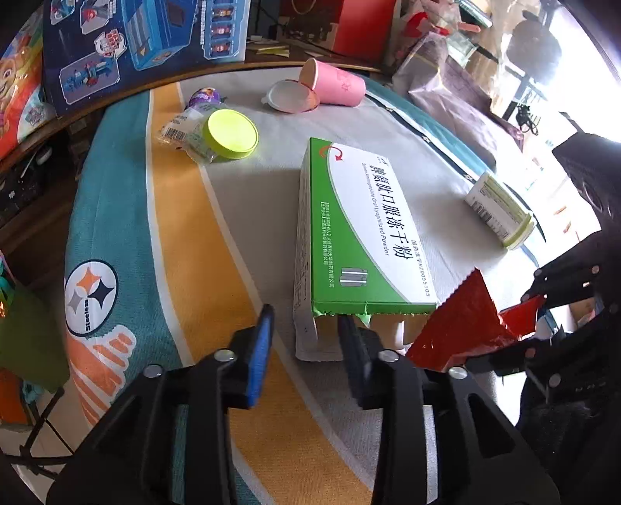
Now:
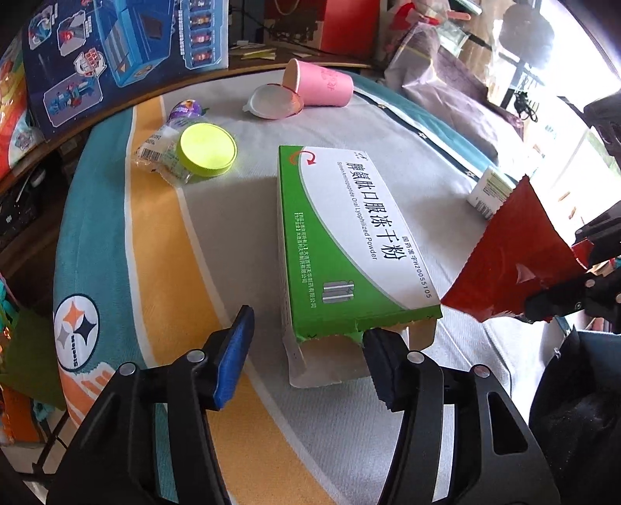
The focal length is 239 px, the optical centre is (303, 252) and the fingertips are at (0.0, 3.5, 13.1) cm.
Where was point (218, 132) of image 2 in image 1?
[241, 119]
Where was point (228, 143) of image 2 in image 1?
[250, 130]
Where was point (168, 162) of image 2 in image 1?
[193, 142]
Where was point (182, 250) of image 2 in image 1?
[207, 222]
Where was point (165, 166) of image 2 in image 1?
[190, 145]
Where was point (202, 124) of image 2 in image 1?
[226, 110]
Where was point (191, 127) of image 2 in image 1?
[217, 112]
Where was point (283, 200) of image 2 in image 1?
[311, 189]
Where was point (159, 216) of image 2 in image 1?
[182, 190]
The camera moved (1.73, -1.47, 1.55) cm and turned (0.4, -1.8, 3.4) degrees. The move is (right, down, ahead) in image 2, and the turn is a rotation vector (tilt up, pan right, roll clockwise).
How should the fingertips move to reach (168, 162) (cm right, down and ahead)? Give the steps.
Same point in image 1: (193, 142)
Lens distortion: too large to triangulate
Depth ≈ 17.3 cm
Right of the camera ≈ -11.7 cm
Down from the camera ≈ -7.8 cm
From the fingertips = (right, down, depth) - fingertips = (-11.7, -7.8, 17.3) - (0.0, 3.5, 13.1) = (-11.7, -11.3, 4.2) cm
If I closed now, would that point be between the fingertips? no
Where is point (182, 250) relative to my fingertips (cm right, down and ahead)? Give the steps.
Same point in image 1: (207, 222)
Lens distortion: too large to triangulate
Depth ≈ 14.9 cm
Right of the camera ≈ -8.3 cm
Down from the camera ≈ -0.1 cm
From the fingertips = (right, down, depth) - fingertips = (-8.3, -0.1, 14.9) - (0.0, 3.5, 13.1) = (-8.3, -3.6, 1.8) cm
If I closed now, would that point be between the fingertips? no
